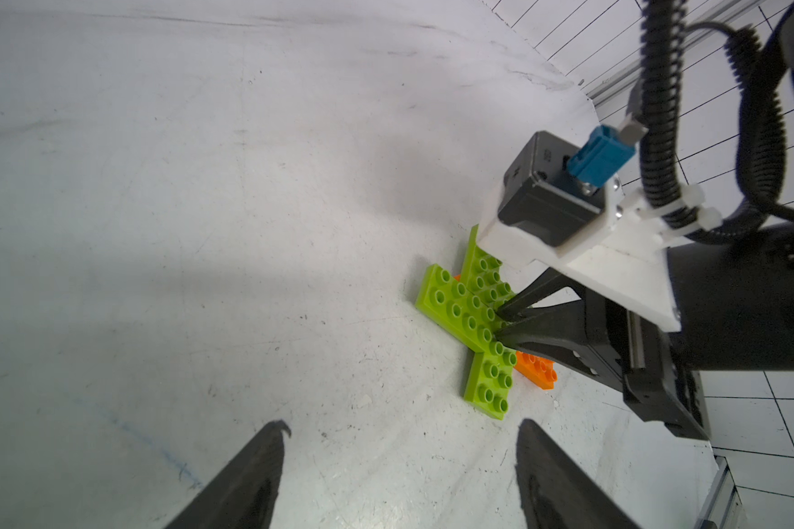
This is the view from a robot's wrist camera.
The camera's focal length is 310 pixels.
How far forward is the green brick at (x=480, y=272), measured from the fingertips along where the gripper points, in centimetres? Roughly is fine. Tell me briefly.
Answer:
15 centimeters along the approach axis.
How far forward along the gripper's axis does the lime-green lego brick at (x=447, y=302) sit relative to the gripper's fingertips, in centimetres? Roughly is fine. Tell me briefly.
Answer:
Roughly 11 centimeters ahead of the tips.
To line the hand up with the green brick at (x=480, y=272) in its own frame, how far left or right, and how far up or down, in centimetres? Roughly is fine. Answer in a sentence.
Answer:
The sideways and vertical offset from the gripper's axis to the green brick at (x=480, y=272) is 8 centimeters to the right and 3 centimeters down.
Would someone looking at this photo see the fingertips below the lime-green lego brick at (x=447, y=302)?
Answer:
Yes.
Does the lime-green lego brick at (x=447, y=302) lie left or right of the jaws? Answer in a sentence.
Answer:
Pretty sure it's right.
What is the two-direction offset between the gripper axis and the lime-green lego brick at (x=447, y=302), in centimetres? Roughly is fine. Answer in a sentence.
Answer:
You'd move 4 centimeters to the right and 3 centimeters down.
